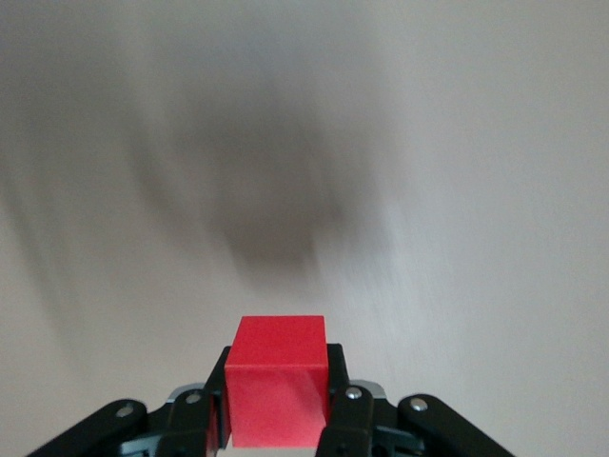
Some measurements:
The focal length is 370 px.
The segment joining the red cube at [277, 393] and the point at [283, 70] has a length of 17.0 centimeters.
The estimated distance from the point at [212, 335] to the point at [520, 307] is 19.6 centimeters.
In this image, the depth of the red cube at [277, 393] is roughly 12.5 centimeters.
